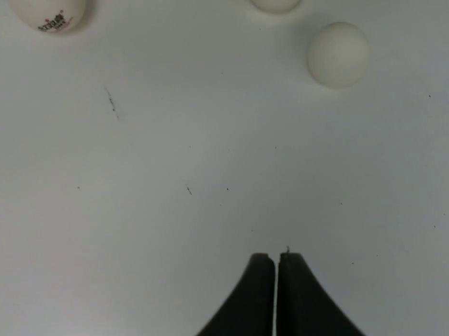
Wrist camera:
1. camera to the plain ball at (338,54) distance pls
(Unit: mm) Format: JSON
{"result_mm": 267}
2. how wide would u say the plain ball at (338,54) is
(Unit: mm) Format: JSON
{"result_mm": 39}
